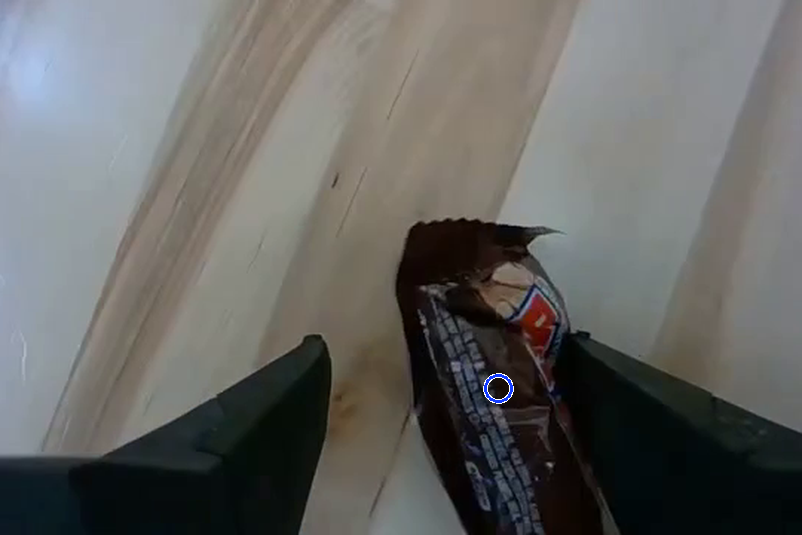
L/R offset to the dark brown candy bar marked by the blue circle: Right 0.9 centimeters.
